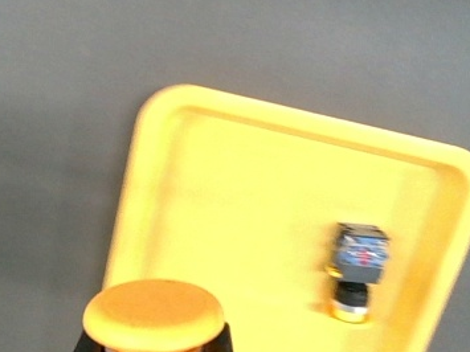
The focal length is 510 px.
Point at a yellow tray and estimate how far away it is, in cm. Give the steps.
Position in the image: (242, 184)
Edges: (117, 215), (449, 293)
Apparent span = √((449 - 117)² + (293 - 215)²) = 341 px
Physical span ≈ 26.7 cm
Depth = focal length × physical span / apparent span = 510 × 26.7 / 341 = 39.9 cm
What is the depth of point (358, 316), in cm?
40.6
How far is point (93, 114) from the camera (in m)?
0.401
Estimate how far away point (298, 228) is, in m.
0.419
